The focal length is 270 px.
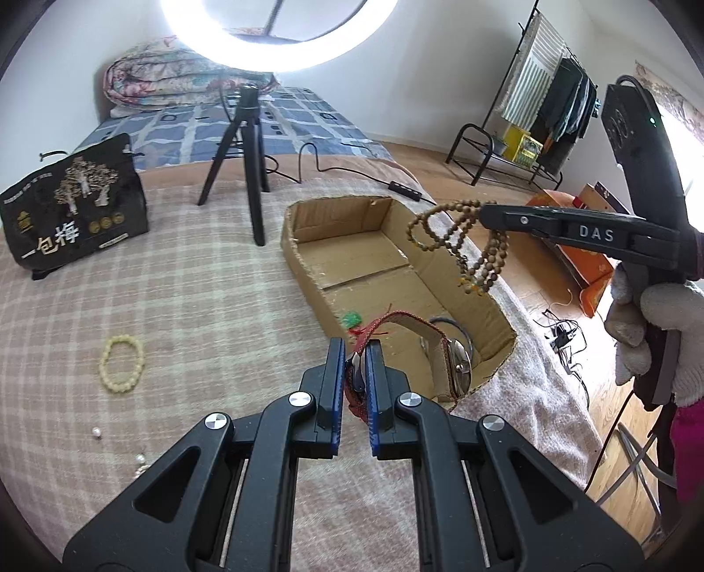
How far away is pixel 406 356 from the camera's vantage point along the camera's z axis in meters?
0.274

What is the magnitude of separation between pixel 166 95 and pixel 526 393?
1.294 metres

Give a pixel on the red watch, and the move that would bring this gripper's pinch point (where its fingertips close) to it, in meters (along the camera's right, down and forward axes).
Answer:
[445, 365], offset (0.044, 0.007, -0.011)

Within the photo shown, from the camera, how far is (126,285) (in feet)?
0.774

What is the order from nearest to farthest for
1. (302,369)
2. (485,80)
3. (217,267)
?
(302,369), (217,267), (485,80)

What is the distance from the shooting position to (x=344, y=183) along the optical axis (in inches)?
19.58

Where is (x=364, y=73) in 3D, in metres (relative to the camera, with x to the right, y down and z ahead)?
(0.074, -1.272, 1.344)

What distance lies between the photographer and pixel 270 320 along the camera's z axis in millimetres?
268

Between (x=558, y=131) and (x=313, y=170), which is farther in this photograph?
(x=558, y=131)

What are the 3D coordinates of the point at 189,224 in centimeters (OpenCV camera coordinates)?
(-22.9, -7.5, 32.8)

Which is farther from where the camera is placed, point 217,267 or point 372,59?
point 372,59

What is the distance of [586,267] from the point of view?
111.7 cm

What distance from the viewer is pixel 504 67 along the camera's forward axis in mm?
1467

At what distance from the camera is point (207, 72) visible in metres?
0.686

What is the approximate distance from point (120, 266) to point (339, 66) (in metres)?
1.618

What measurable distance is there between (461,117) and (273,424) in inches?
93.69

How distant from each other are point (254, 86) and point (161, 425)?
1.188ft

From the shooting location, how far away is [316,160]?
1.775 feet
